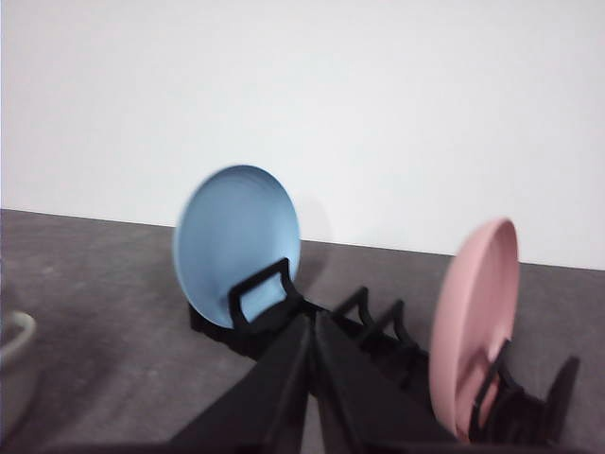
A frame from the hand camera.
* **the spot at x=455, y=45 depth (from camera):** 63.4 cm
* **the spot at x=297, y=188 depth (from camera):** 76.6 cm
* **the spot at x=123, y=99 depth (from camera):** 76.9 cm
* **the spot at x=550, y=367 depth (from camera):** 49.4 cm
* **the spot at x=488, y=349 depth (from camera):** 44.4 cm
* **the spot at x=524, y=332 depth (from camera):** 55.3 cm
* **depth of the spot at x=59, y=323:** 54.9 cm
